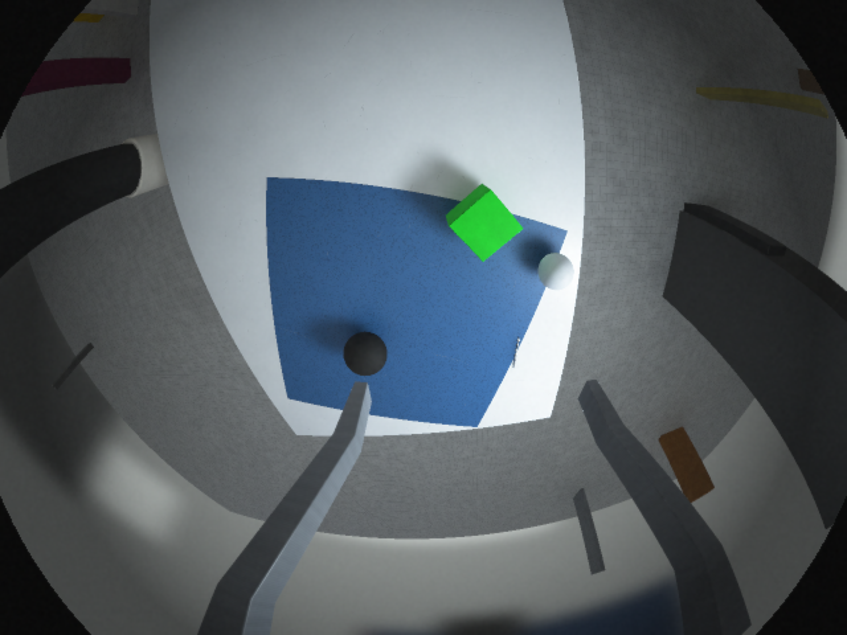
Looking at the image, how far left or right of the fingertips is the ball at 365,353, in cm? Reply in plain English.
With respect to the gripper tips, the lateral displacement of the ball at 365,353 is 9.4 cm to the left.
sideways offset the ball at 556,271 vs gripper
I need it in cm. Reply in plain English.
Seen from the wrist camera, the ball at 556,271 is offset from the fingertips by 11.5 cm to the right.
Robot self-check: advance 10 cm in gripper direction; still short of the surface at 402,343?
yes
how far in front of the tool tip is the ball at 556,271, along the approach
I need it in cm. Reply in plain English.
Looking down the gripper's axis, the fingertips are behind the ball at 556,271 by 20.5 cm.
Forward distance along the approach axis, fingertips to the block at 483,222, in cm? Reply in plain English.
In the gripper's forward direction, the gap from the tips to the block at 483,222 measures 19.7 cm.
